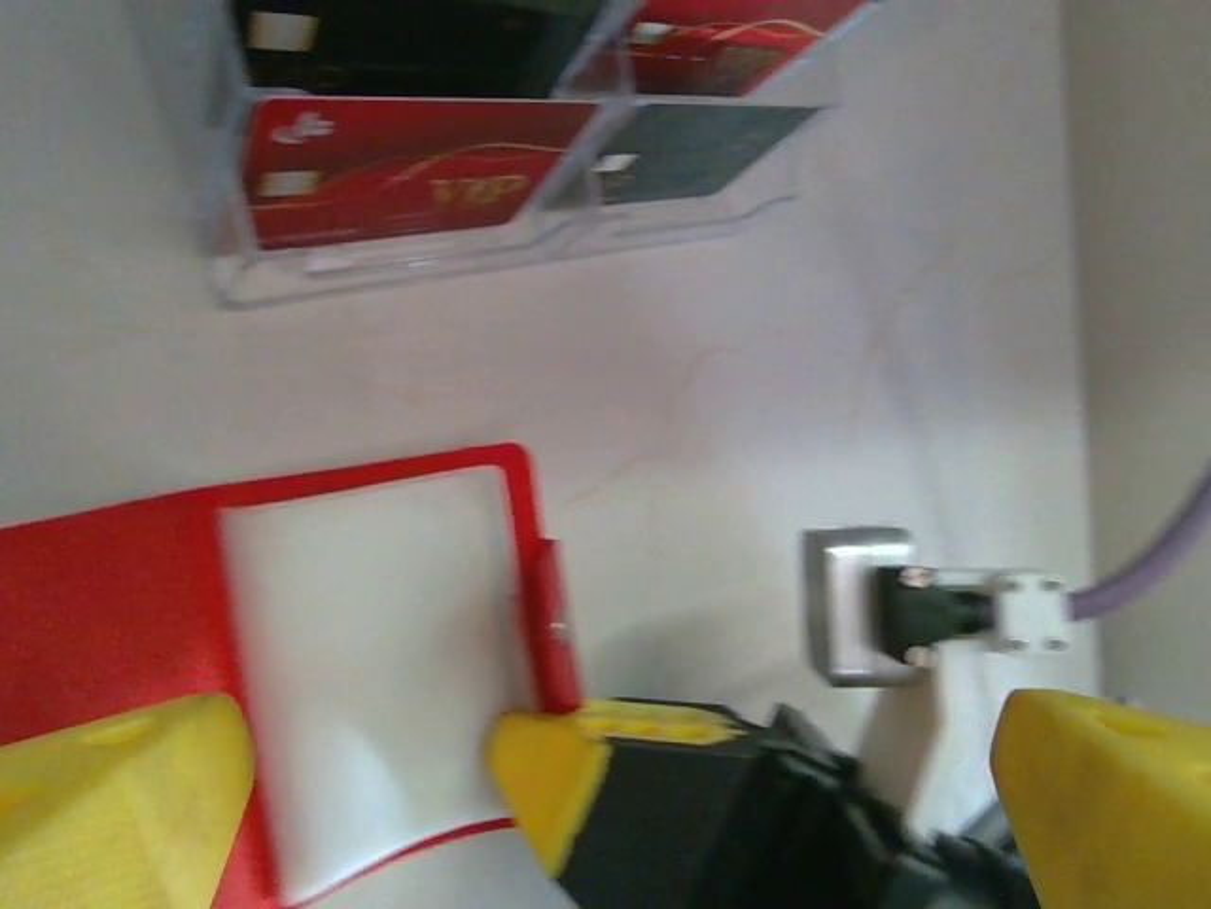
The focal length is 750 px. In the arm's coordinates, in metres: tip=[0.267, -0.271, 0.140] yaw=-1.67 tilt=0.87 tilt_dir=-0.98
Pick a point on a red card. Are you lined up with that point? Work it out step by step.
Red card: pixel (337, 169)
Where the gripper would land, going straight down: (289, 620)
Offset right in the image ≈ -0.002 m
Offset up in the image ≈ 0.102 m
Image right, in the arm's axes = (cos(yaw), sin(yaw)) = (cos(-1.67), sin(-1.67)) = (-0.099, -0.995)
Image up, in the arm's axes = (-sin(yaw), cos(yaw)) = (0.995, -0.099)
Move = offset right * image right + offset up * image up = -0.002 * (-0.099, -0.995) + 0.102 * (0.995, -0.099) = (0.102, -0.008) m
Goal = tip + move = (0.267, -0.271) + (0.102, -0.008) = (0.369, -0.279) m
Distance to move = sqrt(0.102^2 + (-0.008)^2) = 0.102 m
Lined up (within 0.02 m)? 0.102 >= 0.02, so no
